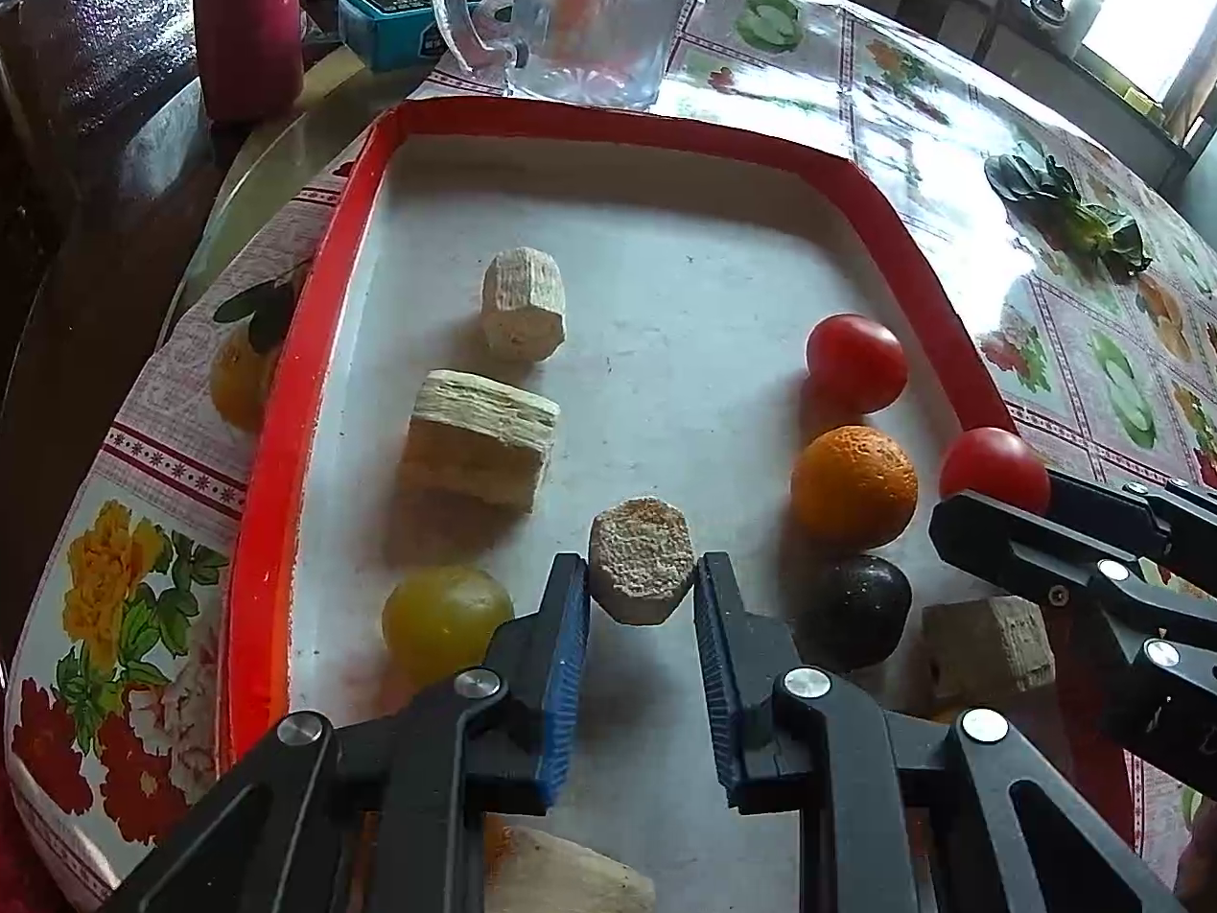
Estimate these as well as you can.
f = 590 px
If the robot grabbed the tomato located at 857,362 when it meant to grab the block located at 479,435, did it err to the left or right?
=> right
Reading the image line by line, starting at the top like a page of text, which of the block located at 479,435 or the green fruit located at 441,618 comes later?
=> the green fruit
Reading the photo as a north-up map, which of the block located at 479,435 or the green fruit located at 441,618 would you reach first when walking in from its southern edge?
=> the green fruit
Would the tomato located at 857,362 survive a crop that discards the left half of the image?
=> yes
